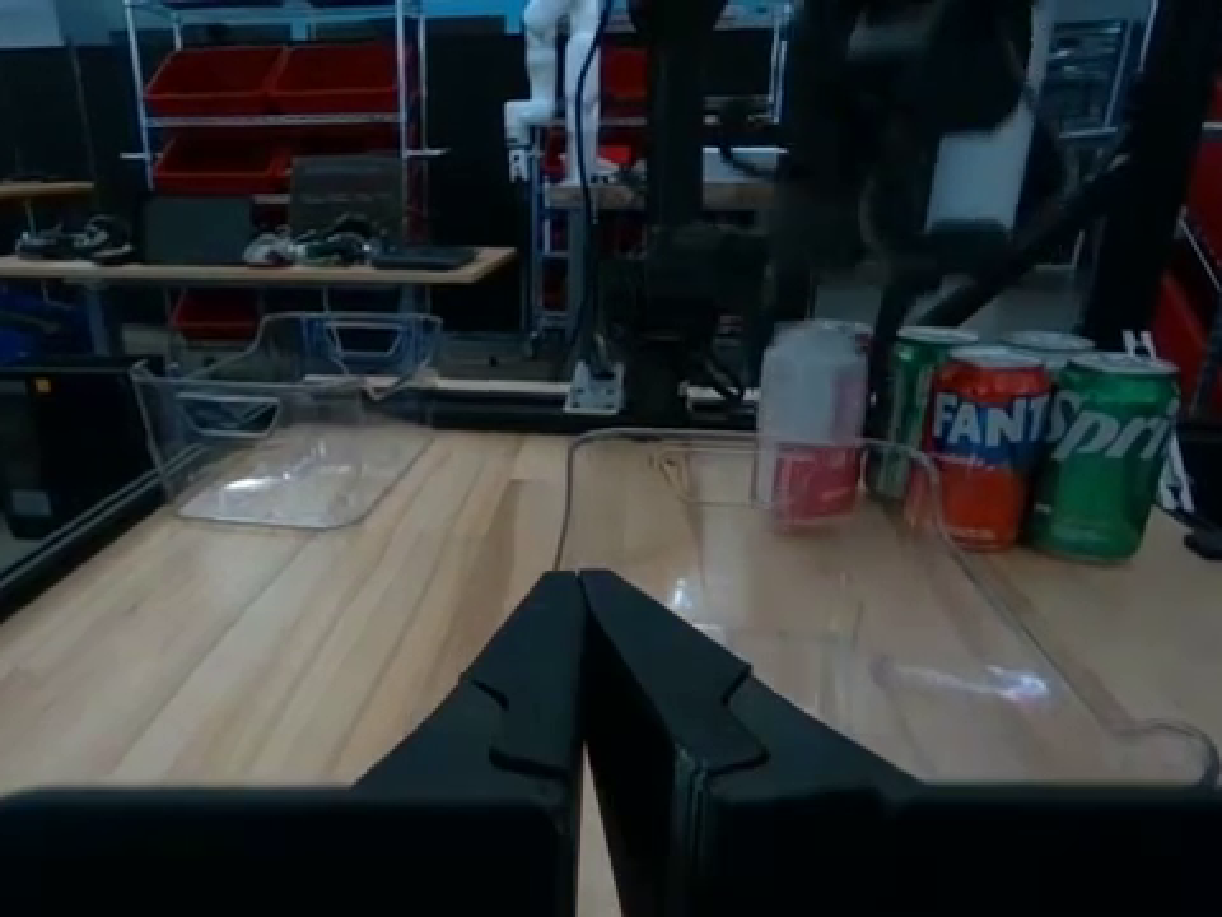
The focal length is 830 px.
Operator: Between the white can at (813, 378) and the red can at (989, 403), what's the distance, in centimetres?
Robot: 10.1
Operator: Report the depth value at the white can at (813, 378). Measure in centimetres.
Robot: 53.2
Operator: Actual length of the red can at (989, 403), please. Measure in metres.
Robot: 0.124
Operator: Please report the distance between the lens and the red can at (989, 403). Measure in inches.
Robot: 19.4
